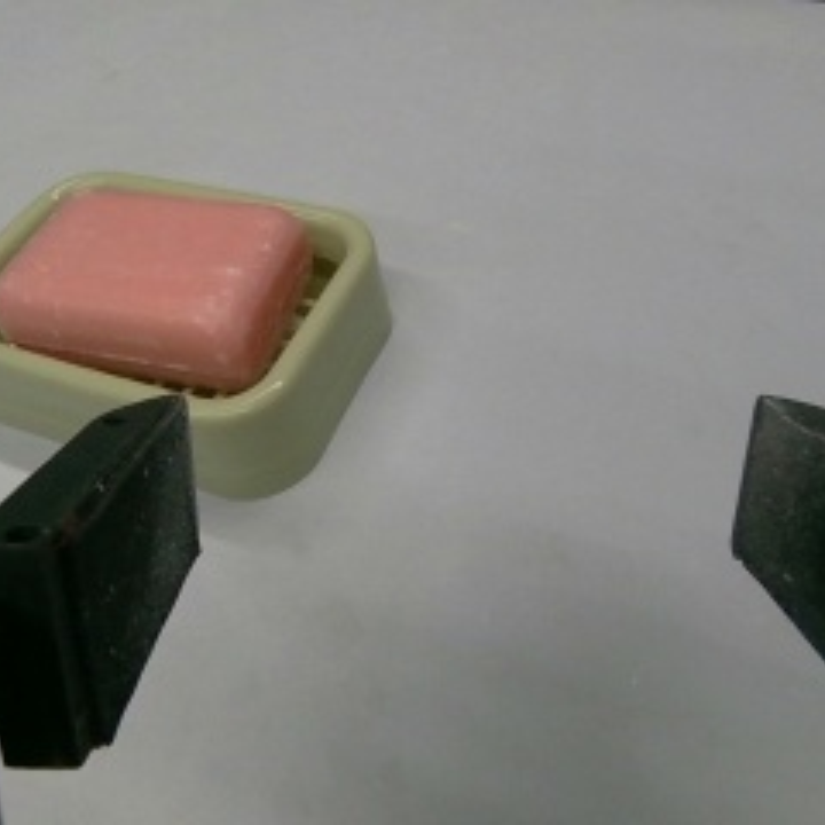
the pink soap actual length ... 79 millimeters
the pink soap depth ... 192 millimeters
